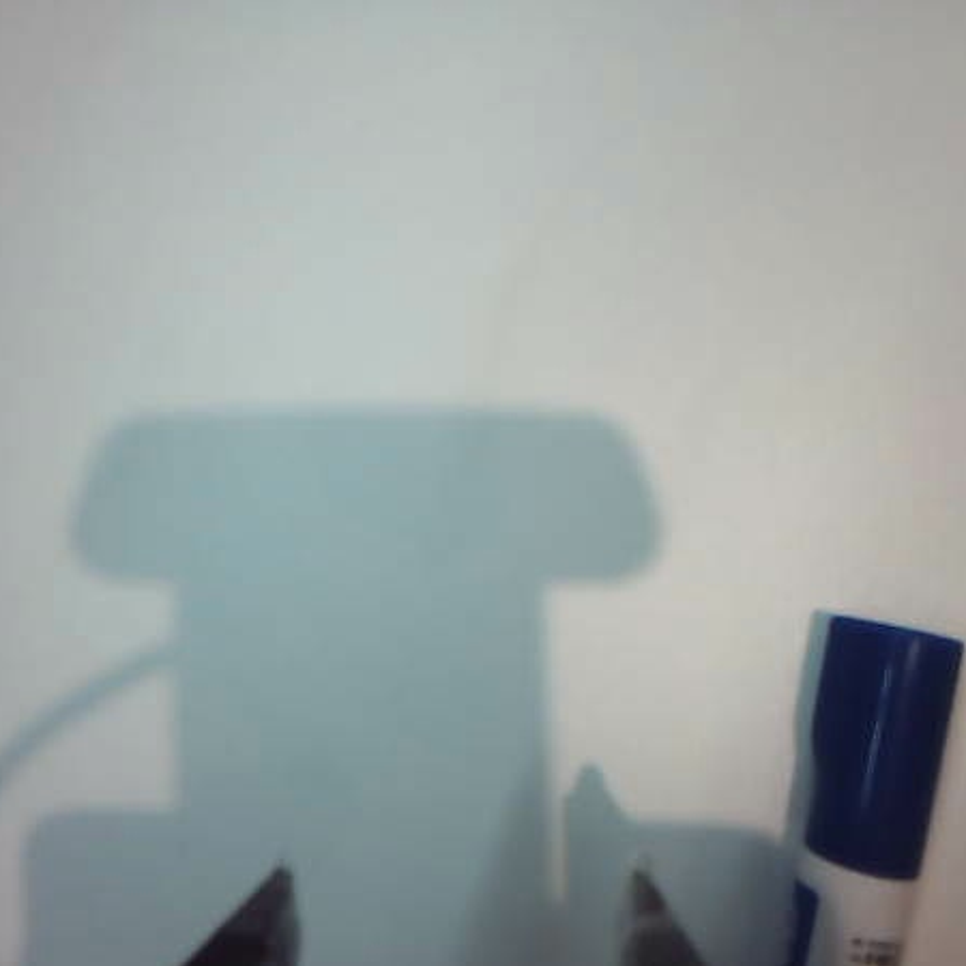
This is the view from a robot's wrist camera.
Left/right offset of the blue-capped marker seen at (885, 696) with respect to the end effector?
right by 5.1 centimeters
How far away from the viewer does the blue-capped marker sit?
12.4 centimeters
